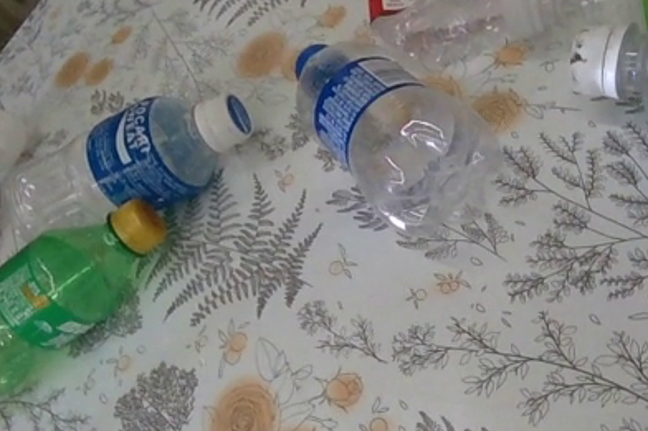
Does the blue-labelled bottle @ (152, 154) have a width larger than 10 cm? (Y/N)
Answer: N
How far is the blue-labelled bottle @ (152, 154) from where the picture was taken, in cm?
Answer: 36.5 cm
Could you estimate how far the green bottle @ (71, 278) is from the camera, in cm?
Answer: 35.4 cm
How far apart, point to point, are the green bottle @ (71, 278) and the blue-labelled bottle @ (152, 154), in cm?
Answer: 8.2 cm
